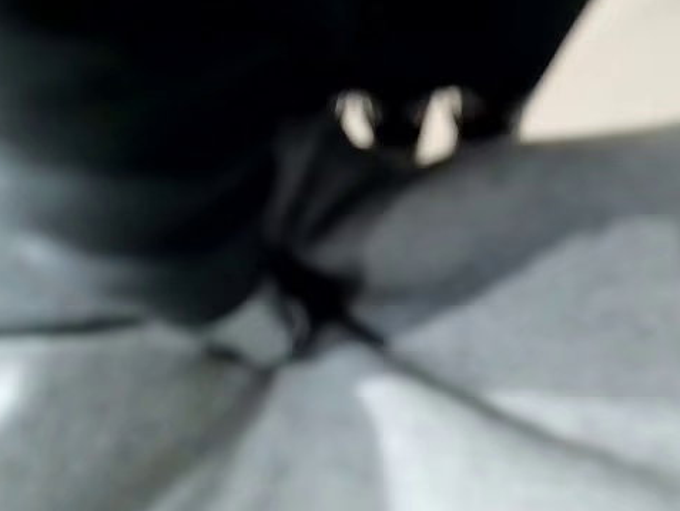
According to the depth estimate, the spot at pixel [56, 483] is 7.6 cm from the camera.
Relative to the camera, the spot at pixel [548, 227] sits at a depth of 9.3 cm.
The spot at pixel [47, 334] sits 8.6 cm from the camera.
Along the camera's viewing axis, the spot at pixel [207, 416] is 9.0 cm out.
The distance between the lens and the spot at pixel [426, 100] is 9.4 cm.
